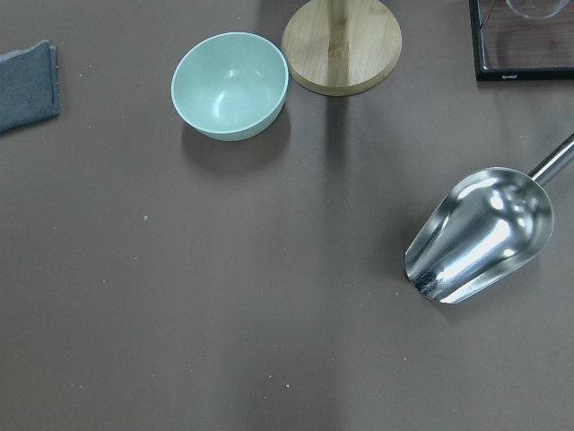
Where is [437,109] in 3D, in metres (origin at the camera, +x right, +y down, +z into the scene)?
(0.173, -0.121, 0.482)

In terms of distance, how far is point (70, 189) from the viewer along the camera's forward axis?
51.2 cm

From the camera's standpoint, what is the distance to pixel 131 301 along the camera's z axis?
458 millimetres

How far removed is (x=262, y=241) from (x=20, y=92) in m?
0.398

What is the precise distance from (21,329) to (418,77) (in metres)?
0.544

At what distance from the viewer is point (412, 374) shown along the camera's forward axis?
40.0cm

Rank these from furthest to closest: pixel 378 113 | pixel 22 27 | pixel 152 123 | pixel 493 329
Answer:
1. pixel 22 27
2. pixel 152 123
3. pixel 378 113
4. pixel 493 329

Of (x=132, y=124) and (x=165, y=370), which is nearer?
(x=165, y=370)

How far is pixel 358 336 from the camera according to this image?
41.7 cm

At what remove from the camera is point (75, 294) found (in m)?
0.469

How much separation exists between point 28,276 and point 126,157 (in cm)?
17.9

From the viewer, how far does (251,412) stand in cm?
40.8

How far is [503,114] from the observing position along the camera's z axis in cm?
47.0

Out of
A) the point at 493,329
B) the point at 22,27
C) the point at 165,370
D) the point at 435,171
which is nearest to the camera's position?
the point at 493,329

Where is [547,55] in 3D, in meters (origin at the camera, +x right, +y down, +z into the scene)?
(0.298, -0.182, 0.474)

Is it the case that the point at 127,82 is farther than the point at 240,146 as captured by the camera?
Yes

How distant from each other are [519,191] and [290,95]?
0.279m

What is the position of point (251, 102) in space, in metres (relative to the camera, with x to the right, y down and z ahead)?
(-0.045, -0.136, 0.508)

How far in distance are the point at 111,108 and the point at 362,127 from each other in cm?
32.5

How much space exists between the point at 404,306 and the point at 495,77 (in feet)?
0.939

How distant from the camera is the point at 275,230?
46.2 centimetres

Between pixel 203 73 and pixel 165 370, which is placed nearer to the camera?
pixel 165 370

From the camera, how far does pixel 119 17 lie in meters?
0.589
